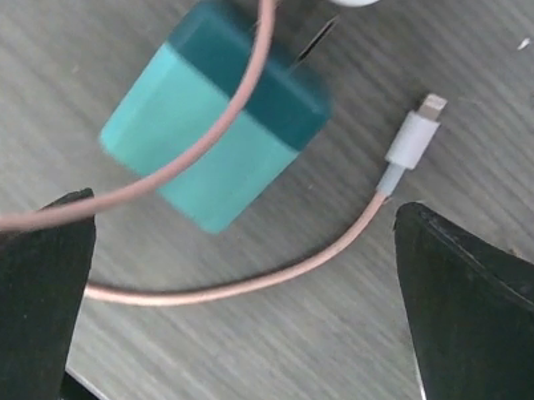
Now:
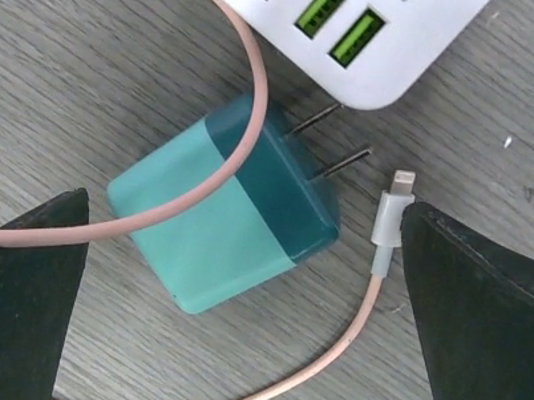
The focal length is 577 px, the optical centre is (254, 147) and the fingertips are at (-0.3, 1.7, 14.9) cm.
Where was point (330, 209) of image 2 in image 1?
[318, 92]
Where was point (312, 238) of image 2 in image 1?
[306, 123]
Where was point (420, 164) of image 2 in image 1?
[432, 54]
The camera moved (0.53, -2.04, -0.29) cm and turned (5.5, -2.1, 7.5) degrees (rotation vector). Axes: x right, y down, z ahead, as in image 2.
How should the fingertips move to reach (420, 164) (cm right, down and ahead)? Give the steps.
In image 1: (432, 54)
Lens distortion: small
Corrected for the turn = (432, 54) rotated by (-5.5, 2.1, -7.5) degrees = (443, 86)
Disparity in y = 86 - 164 = -78 px
Pixels from centre = 86 - 147 = -61 px
Depth = (focal length × move down - pixels from centre × move ahead) / disparity = (577 × (-2.04) - (-61) × (-0.29)) / (-78) = (-1177.08 - 17.69) / (-78) = -1194.77 / (-78) = 15.3 cm
Right of the camera = (x - centre x) × depth / focal length = (420 - 254) × 15.3 / 577 = 4.4 cm
Down from the camera = (y - centre y) × depth / focal length = (164 - 147) × 15.3 / 577 = 0.5 cm
Offset = (right, down, depth) - fingertips = (4.4, 0.5, 15.3) - (-0.3, 1.7, 14.9) = (4.7, -1.2, 0.4) cm
Between the fingers? maybe
